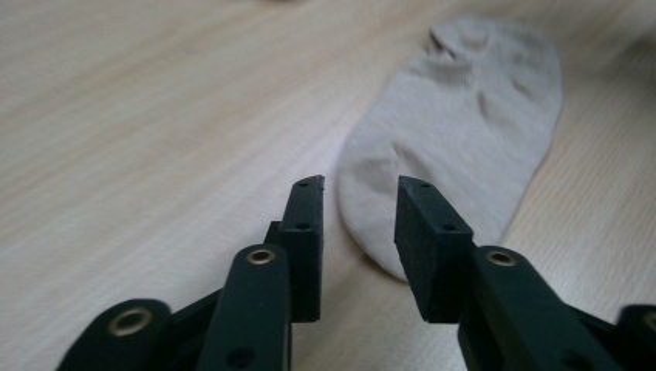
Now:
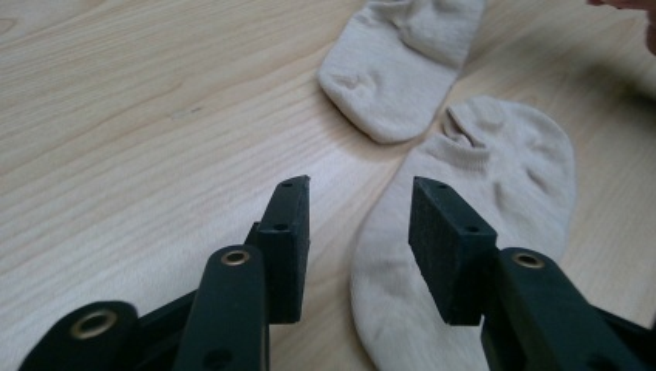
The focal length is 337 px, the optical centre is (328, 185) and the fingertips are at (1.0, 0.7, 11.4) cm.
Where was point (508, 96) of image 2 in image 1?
[495, 16]
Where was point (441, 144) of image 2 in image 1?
[424, 62]
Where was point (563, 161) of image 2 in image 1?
[549, 72]
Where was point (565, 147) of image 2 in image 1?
[552, 60]
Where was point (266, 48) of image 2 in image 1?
out of view
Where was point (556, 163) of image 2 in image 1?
[541, 73]
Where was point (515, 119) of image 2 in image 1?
[501, 37]
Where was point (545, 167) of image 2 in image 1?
[530, 77]
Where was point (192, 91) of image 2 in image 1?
[185, 37]
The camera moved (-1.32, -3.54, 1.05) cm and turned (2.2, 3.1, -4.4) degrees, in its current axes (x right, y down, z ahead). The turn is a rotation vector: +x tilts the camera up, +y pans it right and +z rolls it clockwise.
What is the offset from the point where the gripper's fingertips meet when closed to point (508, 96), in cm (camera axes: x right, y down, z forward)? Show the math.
Same point in image 1: (495, 16)
Lens distortion: small
Without the rotation = (495, 16) rotated by (-2.2, -3.1, 4.4) degrees = (482, 48)
Parallax in y = 48 - 96 = -48 px
Pixels from centre = 48 - 185 = -137 px
Depth = (focal length * move down - pixels from centre * move ahead) / parallax = (337 * (-3.54) - (-137) * 1.05) / (-48) = (-1192.98 - (-143.85)) / (-48) = -1049.13 / (-48) = 21.9 cm
Right of the camera: about 11.8 cm
Down from the camera: about -5.9 cm
Offset = (right, down, depth) - fingertips = (11.8, -5.9, 21.9) - (1.0, 0.7, 11.4) = (10.8, -6.6, 10.5) cm
Is that point where the fingertips would close? no
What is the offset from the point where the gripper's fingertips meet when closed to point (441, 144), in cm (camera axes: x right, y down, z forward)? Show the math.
Same point in image 1: (424, 62)
Lens distortion: small
Without the rotation = (424, 62) rotated by (-2.2, -3.1, 4.4) degrees = (412, 85)
Parallax in y = 85 - 144 = -59 px
Pixels from centre = 85 - 185 = -100 px
Depth = (focal length * move down - pixels from centre * move ahead) / parallax = (337 * (-3.54) - (-100) * 1.05) / (-59) = (-1192.98 - (-105)) / (-59) = -1087.98 / (-59) = 18.4 cm
Right of the camera = (x - centre x) * depth / focal length = (441 - 328) * 18.4 / 337 = 6.2 cm
Down from the camera = (y - centre y) * depth / focal length = (144 - 185) * 18.4 / 337 = -2.2 cm
Offset = (right, down, depth) - fingertips = (6.2, -2.2, 18.4) - (1.0, 0.7, 11.4) = (5.2, -2.9, 7.0) cm
Is that point where the fingertips would close? no
